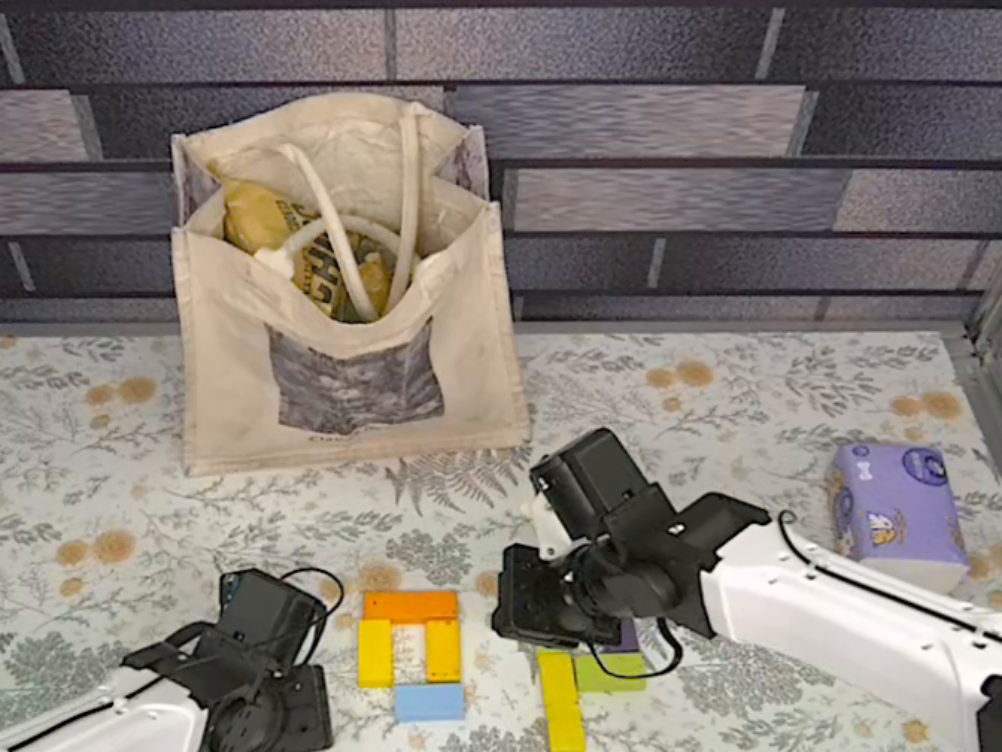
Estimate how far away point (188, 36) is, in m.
1.001
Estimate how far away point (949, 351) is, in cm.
122.4
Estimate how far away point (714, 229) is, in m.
1.183
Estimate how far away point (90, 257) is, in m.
1.202
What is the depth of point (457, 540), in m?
1.058
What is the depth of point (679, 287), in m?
1.242
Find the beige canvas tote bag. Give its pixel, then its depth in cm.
(345, 273), 97.4 cm
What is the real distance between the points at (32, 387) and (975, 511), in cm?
99.6
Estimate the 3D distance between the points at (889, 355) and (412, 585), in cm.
61.5
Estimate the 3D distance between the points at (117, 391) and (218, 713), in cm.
60.7
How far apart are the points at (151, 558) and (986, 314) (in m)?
0.970
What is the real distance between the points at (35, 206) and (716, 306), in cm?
77.3
